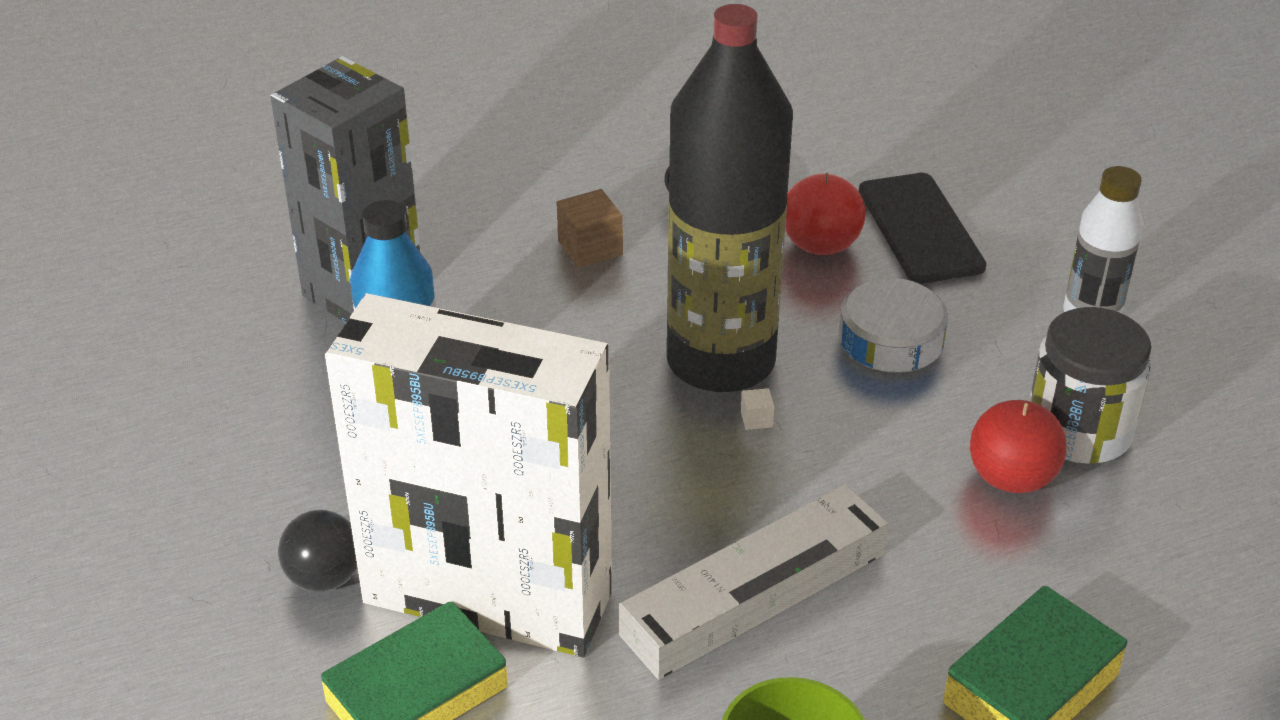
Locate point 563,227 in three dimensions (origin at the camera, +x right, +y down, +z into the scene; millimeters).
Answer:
(-65, -113, 1517)

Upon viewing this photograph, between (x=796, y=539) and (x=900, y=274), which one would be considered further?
(x=900, y=274)

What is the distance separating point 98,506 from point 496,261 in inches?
15.67

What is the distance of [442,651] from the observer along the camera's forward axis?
1.17 metres

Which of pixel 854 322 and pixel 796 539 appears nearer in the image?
pixel 796 539

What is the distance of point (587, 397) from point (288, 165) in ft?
1.45

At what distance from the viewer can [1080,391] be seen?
128.7 cm

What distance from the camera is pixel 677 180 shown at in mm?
1289

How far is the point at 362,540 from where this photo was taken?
1.19 meters

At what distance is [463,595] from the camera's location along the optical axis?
3.914 ft

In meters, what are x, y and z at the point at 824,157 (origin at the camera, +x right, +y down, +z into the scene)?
(0.169, -0.186, 1.635)

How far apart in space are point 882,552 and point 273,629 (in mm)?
427

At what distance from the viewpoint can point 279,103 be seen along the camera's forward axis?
1350 mm

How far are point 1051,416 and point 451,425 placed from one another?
461 millimetres

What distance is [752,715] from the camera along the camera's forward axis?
3.554 ft

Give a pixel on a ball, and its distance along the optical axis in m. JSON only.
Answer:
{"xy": [318, 551], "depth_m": 1.204}

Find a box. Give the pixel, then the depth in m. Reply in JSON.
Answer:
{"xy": [340, 170], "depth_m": 1.346}

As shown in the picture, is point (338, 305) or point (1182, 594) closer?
point (1182, 594)

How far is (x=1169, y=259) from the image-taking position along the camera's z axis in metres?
1.52
